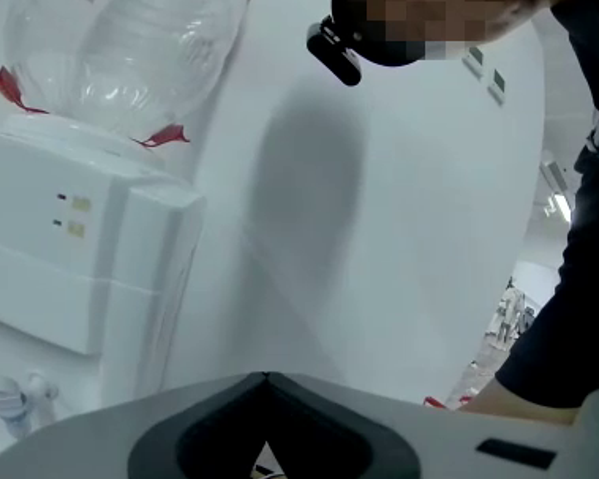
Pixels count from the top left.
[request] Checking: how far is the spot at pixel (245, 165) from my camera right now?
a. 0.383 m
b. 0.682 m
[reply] a
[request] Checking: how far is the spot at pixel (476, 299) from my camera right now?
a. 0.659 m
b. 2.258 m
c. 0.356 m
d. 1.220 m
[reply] a
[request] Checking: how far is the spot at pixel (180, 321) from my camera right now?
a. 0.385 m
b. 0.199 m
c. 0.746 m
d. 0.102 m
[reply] a
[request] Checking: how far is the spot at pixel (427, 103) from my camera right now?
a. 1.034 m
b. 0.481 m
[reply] b
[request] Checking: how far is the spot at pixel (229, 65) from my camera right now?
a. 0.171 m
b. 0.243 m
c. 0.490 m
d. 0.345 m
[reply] d
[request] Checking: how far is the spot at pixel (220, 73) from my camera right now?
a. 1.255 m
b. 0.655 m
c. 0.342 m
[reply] c
